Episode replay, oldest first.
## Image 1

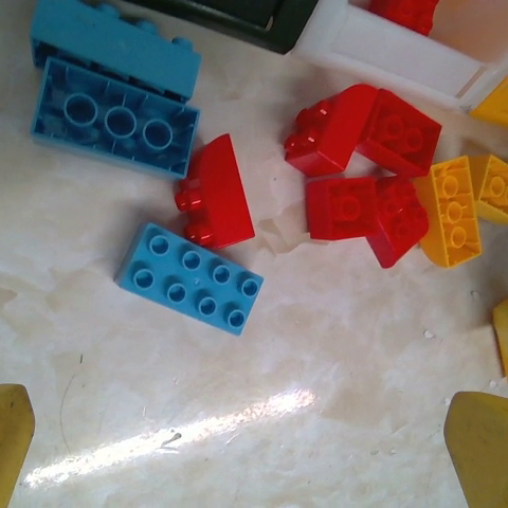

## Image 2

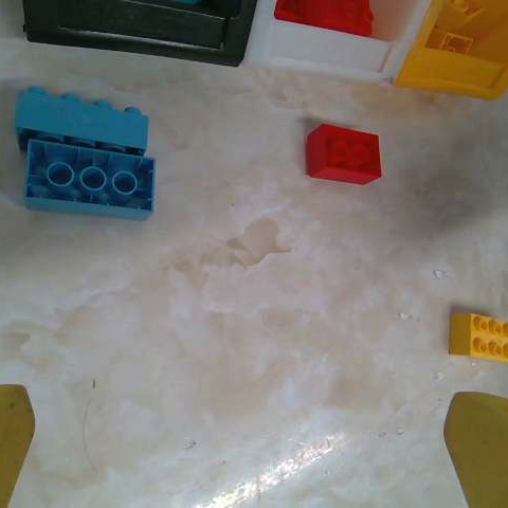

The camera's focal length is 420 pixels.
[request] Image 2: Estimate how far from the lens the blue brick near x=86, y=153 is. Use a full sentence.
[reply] In camera coordinates, the blue brick near x=86, y=153 has a depth of 21.5 centimeters.
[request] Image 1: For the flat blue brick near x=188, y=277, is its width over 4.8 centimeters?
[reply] No
